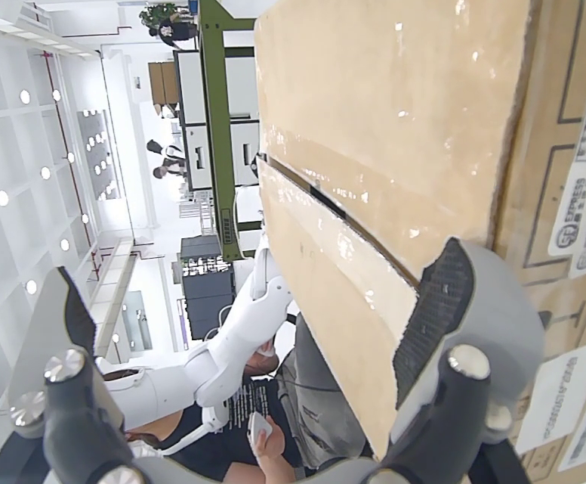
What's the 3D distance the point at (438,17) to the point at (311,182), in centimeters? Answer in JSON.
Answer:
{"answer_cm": 13.9}
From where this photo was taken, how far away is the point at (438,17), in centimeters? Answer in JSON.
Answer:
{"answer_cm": 9.8}
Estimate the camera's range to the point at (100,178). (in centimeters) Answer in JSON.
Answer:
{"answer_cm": 654.6}
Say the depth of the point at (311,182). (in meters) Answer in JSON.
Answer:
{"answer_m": 0.232}
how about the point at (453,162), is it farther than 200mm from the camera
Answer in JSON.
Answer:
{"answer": false}
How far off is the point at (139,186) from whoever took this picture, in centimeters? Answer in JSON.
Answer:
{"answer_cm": 644.5}
